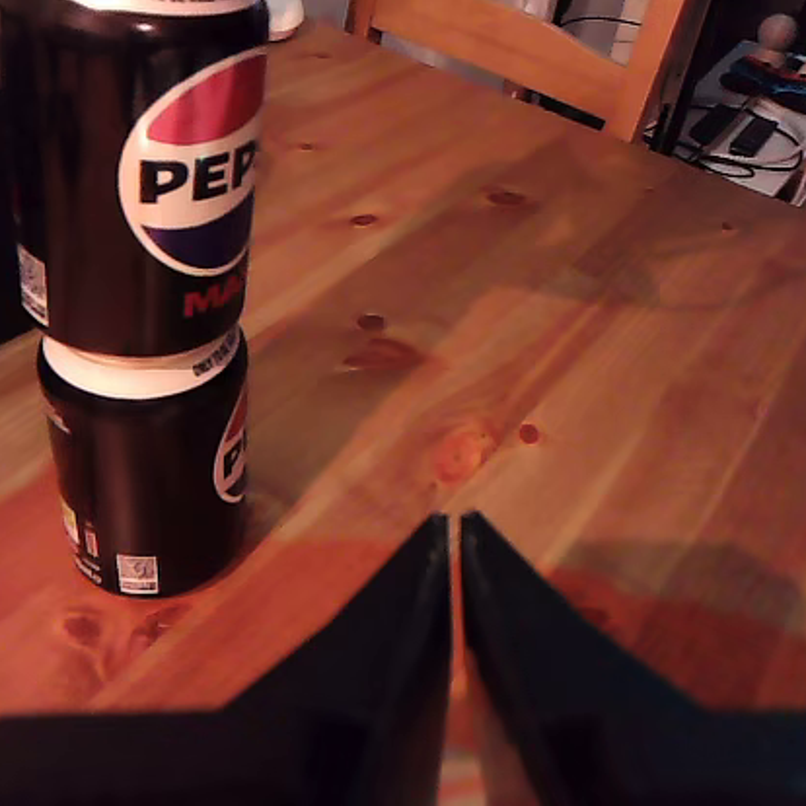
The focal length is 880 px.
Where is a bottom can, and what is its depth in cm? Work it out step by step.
Position in the image: (148, 437)
Opposite edges: (56, 469), (243, 459)
Span in pixels = sqrt((243 - 56)^2 + (469 - 459)^2) = 187 px
Real span ≈ 5.9 cm
Distance from the camera = focal length * real span / span in pixels = 880 * 5.9 / 187 = 27.8 cm
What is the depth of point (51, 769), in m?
0.05
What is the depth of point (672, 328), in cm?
51.1
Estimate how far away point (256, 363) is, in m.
0.44
